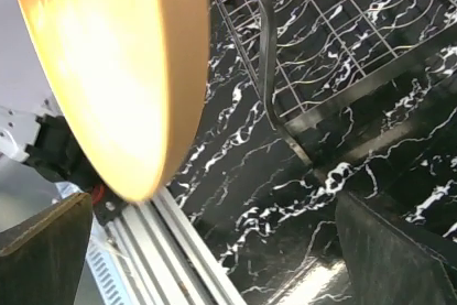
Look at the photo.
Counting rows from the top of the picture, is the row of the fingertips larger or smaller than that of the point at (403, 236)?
smaller

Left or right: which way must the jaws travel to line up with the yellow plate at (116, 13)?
left

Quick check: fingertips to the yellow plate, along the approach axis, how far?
approx. 84 millimetres

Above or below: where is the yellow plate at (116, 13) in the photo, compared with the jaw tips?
above

